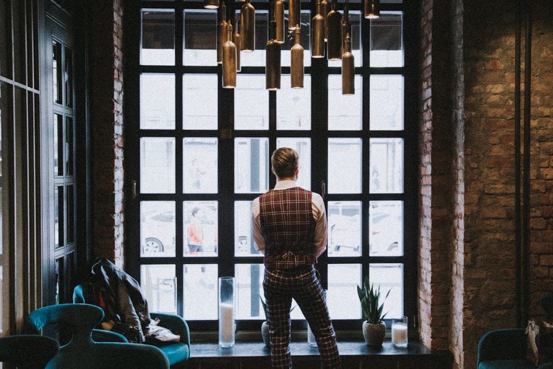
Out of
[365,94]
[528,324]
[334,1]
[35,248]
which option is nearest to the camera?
[334,1]

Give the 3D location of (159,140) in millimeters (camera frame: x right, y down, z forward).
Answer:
(-1001, -379, 4262)

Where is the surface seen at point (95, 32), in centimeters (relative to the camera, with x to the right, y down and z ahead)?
(-141, -118, 388)

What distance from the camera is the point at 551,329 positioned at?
2939mm

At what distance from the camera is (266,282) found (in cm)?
320

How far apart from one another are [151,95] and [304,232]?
2.01 m

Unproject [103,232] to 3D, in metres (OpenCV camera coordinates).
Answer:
(-1.36, 0.37, 3.90)

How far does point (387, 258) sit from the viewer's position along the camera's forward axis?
4.34 m

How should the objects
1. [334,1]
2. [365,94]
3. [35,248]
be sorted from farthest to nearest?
[365,94] → [35,248] → [334,1]

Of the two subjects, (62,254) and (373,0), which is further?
(62,254)

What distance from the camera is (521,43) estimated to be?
3.62m

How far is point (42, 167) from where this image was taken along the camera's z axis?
3016mm

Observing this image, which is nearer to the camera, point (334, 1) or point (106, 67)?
point (334, 1)

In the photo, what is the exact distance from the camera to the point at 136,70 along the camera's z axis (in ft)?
13.9

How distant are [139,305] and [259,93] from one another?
199 centimetres

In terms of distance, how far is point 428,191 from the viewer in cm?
399

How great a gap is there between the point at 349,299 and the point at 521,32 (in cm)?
250

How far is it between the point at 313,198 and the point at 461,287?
4.80ft

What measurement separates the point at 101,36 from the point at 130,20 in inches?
16.2

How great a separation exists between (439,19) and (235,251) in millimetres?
2535

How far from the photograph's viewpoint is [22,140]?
2.85 metres

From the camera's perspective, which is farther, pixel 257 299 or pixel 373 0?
pixel 257 299

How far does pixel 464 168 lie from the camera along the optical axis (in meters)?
3.65
